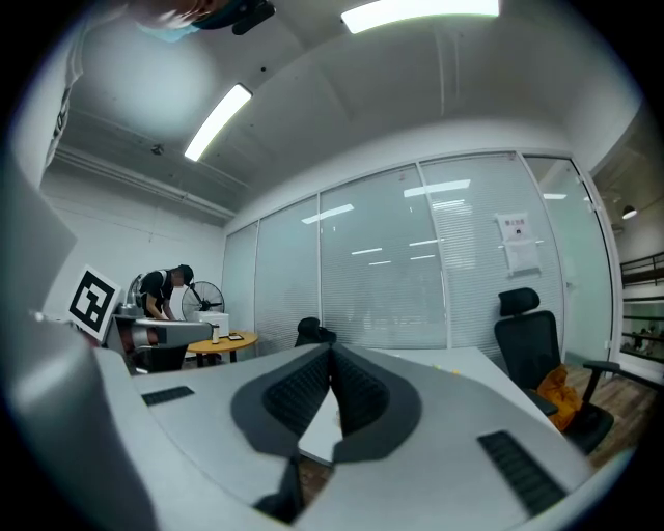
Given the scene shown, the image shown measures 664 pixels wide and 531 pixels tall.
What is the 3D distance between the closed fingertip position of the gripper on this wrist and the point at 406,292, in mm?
1203

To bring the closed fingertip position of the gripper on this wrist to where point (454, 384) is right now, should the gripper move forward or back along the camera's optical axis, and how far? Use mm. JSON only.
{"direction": "back", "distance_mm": 59}

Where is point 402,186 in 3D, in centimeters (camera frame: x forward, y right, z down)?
(130.6, 63.4, -74.9)

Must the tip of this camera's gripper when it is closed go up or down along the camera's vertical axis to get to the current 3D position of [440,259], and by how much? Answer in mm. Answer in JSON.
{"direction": "up", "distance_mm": 101}

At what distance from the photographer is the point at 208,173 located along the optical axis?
2.34 m

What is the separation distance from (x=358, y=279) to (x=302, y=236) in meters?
0.82

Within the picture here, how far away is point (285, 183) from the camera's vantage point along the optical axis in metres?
2.10

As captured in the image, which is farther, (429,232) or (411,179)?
(411,179)

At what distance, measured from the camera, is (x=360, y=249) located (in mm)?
1398

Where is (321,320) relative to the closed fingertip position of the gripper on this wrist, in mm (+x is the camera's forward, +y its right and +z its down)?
(1346, -119, 475)

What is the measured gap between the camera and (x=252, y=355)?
1.83 m

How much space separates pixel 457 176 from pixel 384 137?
963mm

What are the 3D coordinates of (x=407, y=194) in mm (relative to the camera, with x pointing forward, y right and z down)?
(1273, 661, -650)

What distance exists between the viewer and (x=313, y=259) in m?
1.61

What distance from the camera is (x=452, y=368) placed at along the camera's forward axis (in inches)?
24.98

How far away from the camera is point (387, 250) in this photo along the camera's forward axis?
1.28 m

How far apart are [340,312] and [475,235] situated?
4.258ft

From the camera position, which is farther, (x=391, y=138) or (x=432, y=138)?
(x=391, y=138)

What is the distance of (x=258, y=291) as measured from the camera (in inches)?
76.51

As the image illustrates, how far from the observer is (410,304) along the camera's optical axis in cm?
112.5

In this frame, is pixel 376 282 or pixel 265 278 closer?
pixel 376 282

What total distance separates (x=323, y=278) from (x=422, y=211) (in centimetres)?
109.7

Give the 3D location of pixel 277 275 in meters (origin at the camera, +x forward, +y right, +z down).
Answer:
(1.825, -0.685, 0.113)

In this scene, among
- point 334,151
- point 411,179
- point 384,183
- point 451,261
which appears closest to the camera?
point 451,261

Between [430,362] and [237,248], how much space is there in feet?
9.60

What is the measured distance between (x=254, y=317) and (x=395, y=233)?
77.50 inches

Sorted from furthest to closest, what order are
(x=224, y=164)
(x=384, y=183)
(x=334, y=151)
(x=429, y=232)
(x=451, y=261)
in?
(x=224, y=164)
(x=334, y=151)
(x=384, y=183)
(x=429, y=232)
(x=451, y=261)
